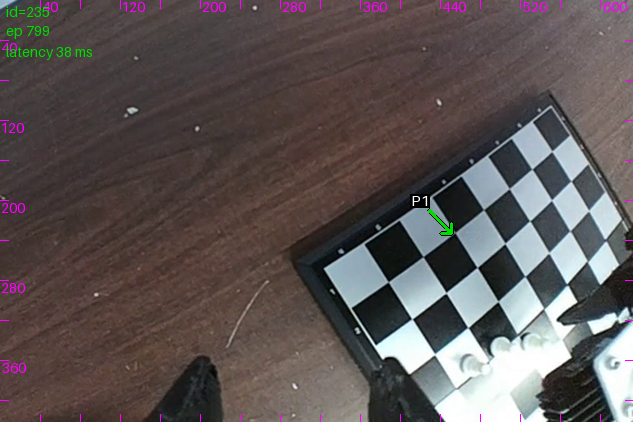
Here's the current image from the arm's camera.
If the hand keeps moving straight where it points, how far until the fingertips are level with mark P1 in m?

Around 0.188 m.

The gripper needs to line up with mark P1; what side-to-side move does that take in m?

Right: 0.114 m.

